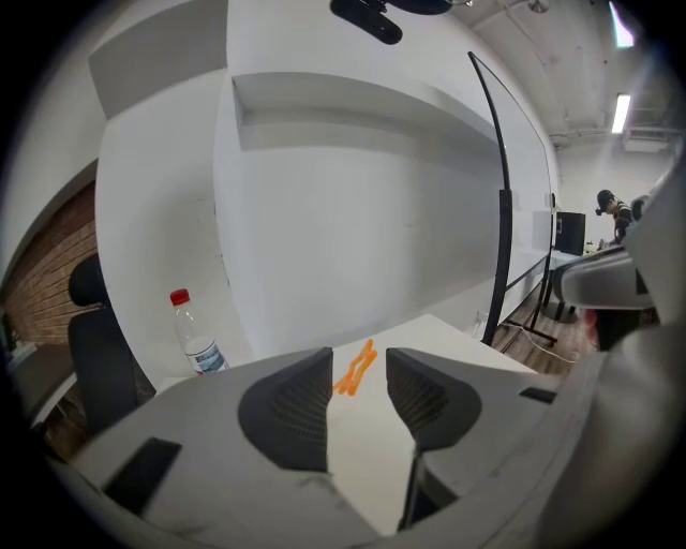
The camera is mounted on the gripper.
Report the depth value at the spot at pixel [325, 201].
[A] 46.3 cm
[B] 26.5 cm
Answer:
A
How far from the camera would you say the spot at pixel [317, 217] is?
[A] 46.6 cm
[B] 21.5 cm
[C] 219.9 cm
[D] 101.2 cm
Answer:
A
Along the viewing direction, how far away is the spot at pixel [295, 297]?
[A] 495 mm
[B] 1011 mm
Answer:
A
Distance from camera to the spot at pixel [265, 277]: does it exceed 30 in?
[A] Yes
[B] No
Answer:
B
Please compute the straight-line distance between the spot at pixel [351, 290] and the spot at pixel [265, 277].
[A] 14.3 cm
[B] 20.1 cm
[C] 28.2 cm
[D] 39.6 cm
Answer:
C
